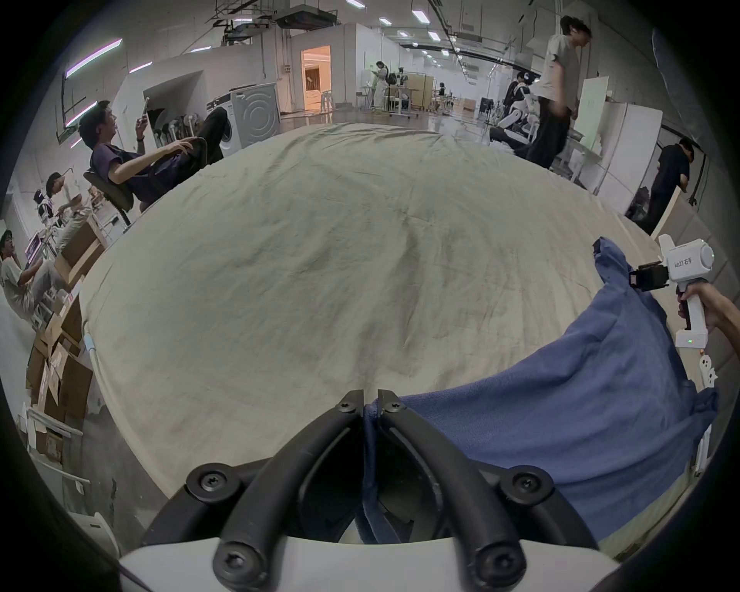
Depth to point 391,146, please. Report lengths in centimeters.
about 50.2 cm

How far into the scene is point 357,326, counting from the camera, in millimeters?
about 176 mm

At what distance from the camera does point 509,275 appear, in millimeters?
about 218 mm

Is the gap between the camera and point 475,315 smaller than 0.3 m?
yes

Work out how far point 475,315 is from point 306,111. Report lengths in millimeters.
about 7259 mm

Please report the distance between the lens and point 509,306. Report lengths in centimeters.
about 19.1 cm

